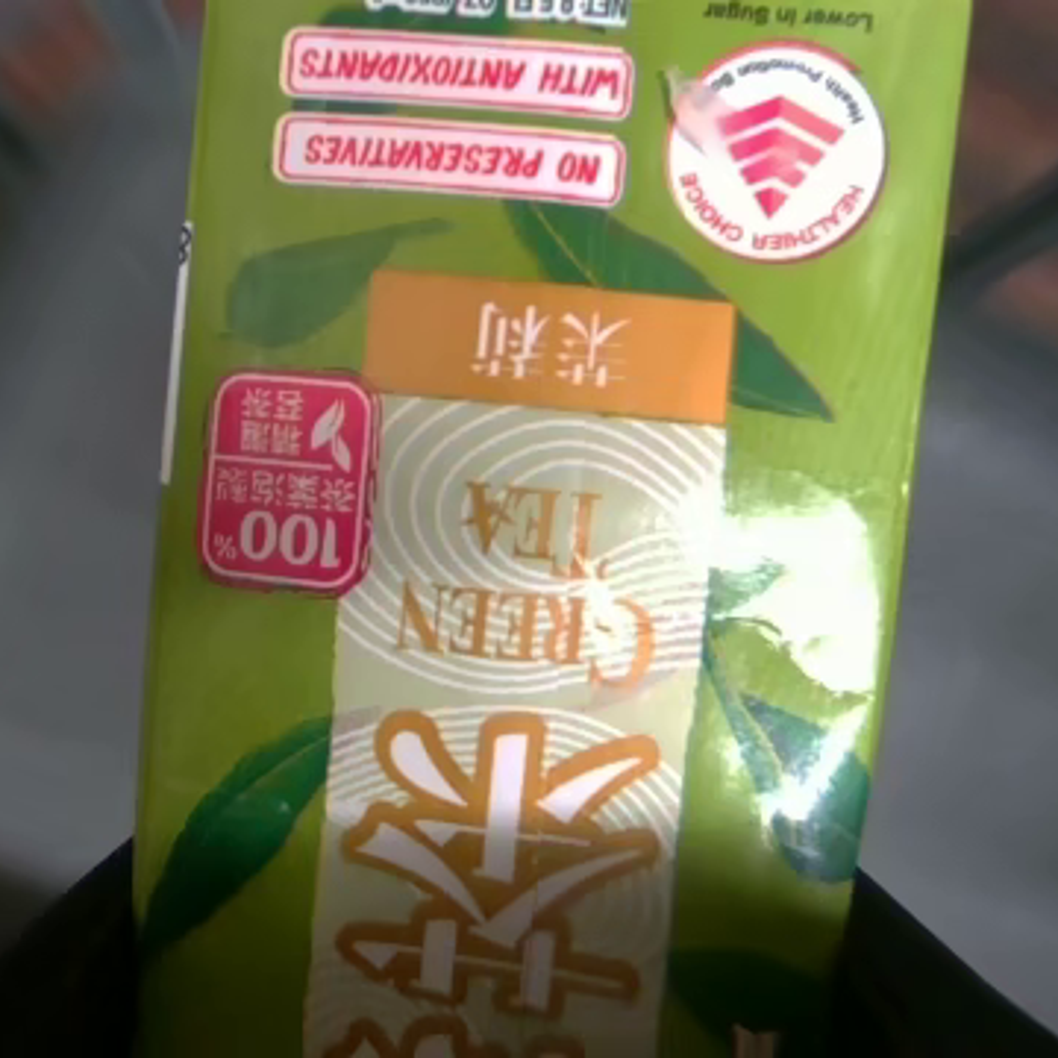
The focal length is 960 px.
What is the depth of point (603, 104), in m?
0.067
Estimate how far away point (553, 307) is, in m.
0.065
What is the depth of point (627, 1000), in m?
0.064
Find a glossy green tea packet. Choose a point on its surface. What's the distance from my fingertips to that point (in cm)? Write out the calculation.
Where the fingertips would meet: at (437, 870), depth ≈ 9.5 cm
Glossy green tea packet: at (565, 233), depth ≈ 6.6 cm
Forward = object depth − fingertip depth = 6.6 − 9.5 = -2.9 cm
Right of the fingertips ≈ 0.9 cm
Down from the fingertips ≈ -5.4 cm
Distance = √(forward² + right² + down²) = √((-2.9)² + 0.9² + (-5.4)²) = 6.2 cm
